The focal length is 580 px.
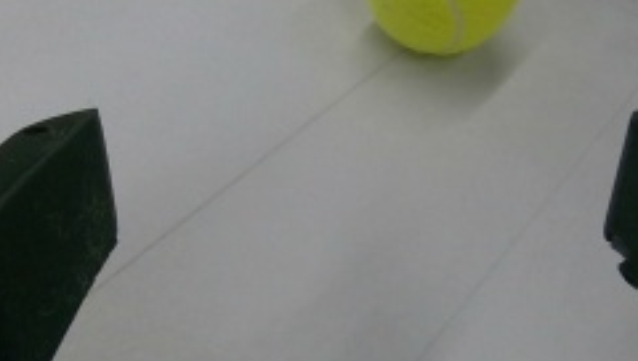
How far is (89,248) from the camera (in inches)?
3.51

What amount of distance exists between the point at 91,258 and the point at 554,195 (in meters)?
0.178

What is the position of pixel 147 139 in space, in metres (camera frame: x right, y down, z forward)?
(-0.067, -0.016, 0.225)

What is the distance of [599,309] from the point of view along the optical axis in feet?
0.616

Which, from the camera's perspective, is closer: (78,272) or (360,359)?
(78,272)

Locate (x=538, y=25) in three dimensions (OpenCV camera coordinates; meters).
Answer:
(0.109, -0.077, 0.285)

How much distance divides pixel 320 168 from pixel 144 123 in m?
0.073

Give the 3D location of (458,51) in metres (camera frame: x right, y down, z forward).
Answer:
(0.065, -0.060, 0.268)

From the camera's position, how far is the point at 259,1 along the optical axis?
28.6 cm

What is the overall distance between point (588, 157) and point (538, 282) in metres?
0.067

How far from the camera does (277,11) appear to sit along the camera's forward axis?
281 millimetres

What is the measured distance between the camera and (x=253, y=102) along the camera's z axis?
0.241 metres

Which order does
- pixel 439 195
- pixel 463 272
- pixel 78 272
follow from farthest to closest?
pixel 439 195 → pixel 463 272 → pixel 78 272

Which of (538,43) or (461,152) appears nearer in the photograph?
(461,152)

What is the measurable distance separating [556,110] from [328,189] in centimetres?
11.0

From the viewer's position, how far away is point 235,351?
17.3 centimetres

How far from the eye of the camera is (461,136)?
9.22 inches

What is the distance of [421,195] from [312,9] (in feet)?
0.395

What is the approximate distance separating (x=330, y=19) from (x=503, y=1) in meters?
0.084

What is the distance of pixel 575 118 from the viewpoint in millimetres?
245

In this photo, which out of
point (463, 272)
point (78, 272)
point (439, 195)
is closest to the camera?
point (78, 272)

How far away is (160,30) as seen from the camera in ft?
0.880

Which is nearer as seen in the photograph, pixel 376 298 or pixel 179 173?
pixel 376 298
